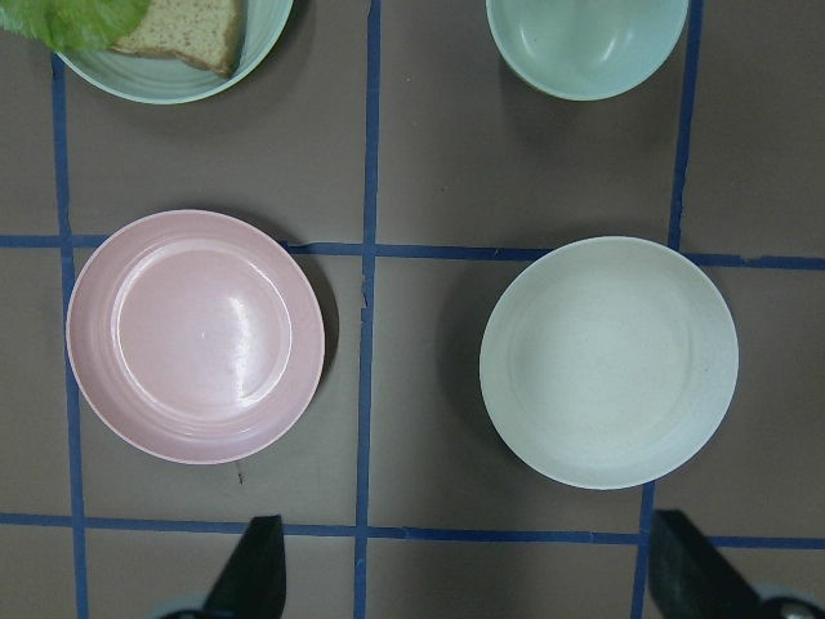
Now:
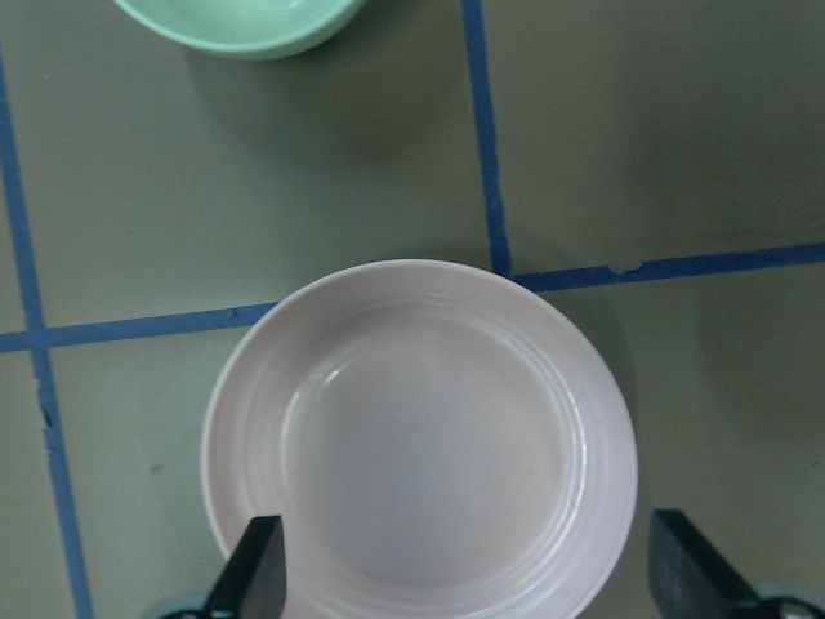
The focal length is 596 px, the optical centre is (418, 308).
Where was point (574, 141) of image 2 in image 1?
[735, 172]
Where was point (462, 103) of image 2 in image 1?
[668, 138]
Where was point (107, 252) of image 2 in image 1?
[423, 201]
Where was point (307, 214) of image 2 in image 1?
[554, 195]
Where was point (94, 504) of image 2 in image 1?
[384, 360]
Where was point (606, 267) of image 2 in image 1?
[739, 256]
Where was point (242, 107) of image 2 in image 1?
[526, 120]
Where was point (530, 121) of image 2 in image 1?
[709, 156]
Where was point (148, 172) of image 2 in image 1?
[457, 153]
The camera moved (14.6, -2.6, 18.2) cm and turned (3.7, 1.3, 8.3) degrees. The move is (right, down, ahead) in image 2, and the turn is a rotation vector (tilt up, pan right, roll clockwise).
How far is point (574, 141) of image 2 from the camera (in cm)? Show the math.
Same point in image 1: (735, 172)
Lens distortion: small
Without the rotation = (735, 172) rotated by (-3.7, -1.3, -8.3) degrees = (694, 171)
Shift in x = 694 - 574 = 120 px
Pixels from centre = 694 - 418 = 276 px
Depth = (focal length × move right - pixels from centre × move ahead) / shift = (596 × 14.6 - 276 × 18.2) / 120 = (8701.6 - 5023.2) / 120 = 3678.4 / 120 = 30.7 cm
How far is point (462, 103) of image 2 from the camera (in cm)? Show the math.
Same point in image 1: (668, 138)
Lens distortion: small
Without the rotation = (668, 138) rotated by (-3.7, -1.3, -8.3) degrees = (624, 148)
Shift in x = 624 - 462 = 162 px
Pixels from centre = 624 - 418 = 206 px
Depth = (focal length × move right - pixels from centre × move ahead) / shift = (596 × 14.6 - 206 × 18.2) / 162 = (8701.6 - 3749.2) / 162 = 4952.4 / 162 = 30.6 cm
